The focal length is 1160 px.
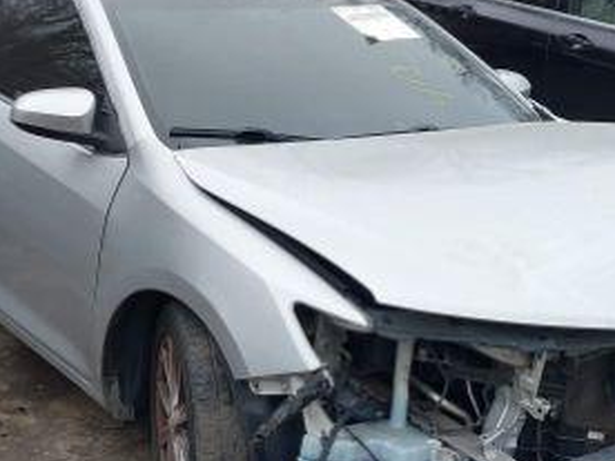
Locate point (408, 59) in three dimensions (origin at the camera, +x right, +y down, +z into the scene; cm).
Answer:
(37, -63, 439)

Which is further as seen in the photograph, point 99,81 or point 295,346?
point 99,81

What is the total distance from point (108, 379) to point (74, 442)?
519 mm

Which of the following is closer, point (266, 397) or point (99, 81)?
point (266, 397)

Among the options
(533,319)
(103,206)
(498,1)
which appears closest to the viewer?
(533,319)

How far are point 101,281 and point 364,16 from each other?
1.59 m

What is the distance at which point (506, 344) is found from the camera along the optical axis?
2.82 m

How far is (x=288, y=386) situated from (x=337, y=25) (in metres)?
1.86

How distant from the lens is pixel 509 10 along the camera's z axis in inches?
326

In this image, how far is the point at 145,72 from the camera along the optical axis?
12.3 ft

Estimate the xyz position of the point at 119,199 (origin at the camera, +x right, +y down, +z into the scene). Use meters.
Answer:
(-0.57, -0.10, 3.48)

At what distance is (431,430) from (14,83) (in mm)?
2116

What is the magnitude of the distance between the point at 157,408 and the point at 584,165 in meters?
1.50

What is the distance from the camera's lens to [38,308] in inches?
157

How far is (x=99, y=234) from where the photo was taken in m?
3.55

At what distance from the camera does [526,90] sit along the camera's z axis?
4859mm

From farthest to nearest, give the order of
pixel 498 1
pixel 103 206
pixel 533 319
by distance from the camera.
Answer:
pixel 498 1 → pixel 103 206 → pixel 533 319

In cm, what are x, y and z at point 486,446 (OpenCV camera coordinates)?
(45, 55, 298)

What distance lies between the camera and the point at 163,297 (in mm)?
3350

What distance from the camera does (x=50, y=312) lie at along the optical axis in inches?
154

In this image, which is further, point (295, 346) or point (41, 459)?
point (41, 459)

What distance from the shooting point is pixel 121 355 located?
361 centimetres

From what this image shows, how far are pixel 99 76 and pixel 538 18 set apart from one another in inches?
193
